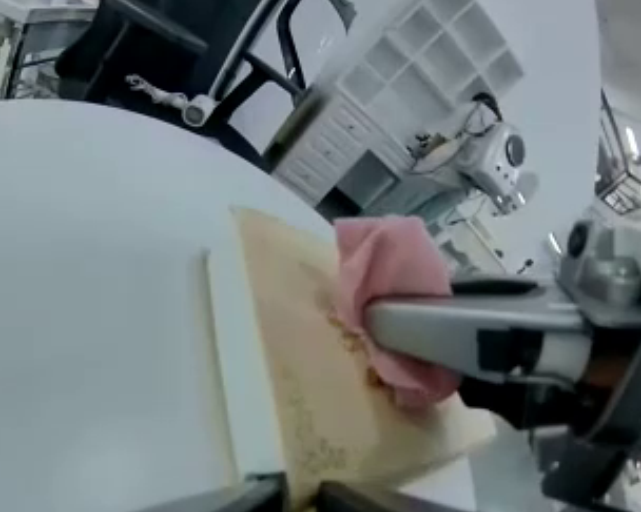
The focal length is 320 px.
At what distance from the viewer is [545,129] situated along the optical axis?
2.77 meters

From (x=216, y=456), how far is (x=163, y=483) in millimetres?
28

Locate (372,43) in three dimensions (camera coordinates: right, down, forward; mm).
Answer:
(387, -1577, 2222)

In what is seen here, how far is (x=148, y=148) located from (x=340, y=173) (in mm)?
2204

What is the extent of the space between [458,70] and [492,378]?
9.613 ft

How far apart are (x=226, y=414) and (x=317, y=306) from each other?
0.07m

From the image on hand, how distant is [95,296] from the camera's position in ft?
0.44

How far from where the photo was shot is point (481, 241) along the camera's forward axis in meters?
3.17

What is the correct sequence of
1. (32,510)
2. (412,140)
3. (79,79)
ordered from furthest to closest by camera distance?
(412,140), (79,79), (32,510)

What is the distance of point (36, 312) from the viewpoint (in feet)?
0.35

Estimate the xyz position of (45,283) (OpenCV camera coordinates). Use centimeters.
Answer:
(-12.7, 0.7, 11.8)

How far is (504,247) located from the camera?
365.1 centimetres

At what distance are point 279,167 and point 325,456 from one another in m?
2.31

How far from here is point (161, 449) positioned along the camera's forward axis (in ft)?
0.35

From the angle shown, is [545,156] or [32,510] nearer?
[32,510]

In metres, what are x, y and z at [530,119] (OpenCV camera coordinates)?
(1.923, -1.338, 2.689)

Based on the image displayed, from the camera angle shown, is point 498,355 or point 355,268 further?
point 355,268

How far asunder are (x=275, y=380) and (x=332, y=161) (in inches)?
90.84

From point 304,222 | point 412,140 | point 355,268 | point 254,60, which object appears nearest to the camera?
point 355,268

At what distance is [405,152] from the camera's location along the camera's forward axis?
92.07 inches

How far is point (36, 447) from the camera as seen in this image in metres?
0.07

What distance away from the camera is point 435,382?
15.7 centimetres
